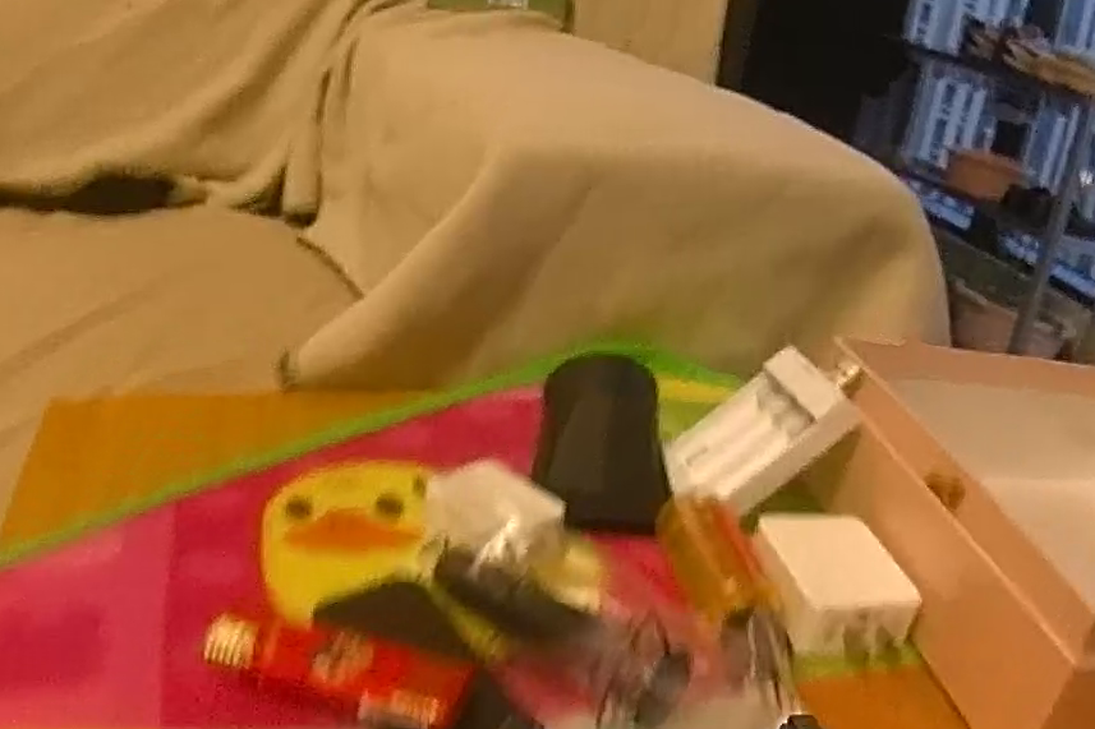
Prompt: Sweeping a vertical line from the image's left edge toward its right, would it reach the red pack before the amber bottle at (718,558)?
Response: Yes

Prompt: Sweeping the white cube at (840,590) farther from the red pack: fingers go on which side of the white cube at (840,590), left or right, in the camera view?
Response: Left

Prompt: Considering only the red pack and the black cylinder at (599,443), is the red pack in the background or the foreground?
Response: The foreground

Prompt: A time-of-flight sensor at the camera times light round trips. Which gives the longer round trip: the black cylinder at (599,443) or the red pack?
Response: The black cylinder

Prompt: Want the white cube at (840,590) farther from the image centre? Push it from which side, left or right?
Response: Left

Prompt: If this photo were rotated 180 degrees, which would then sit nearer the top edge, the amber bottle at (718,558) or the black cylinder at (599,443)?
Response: The amber bottle

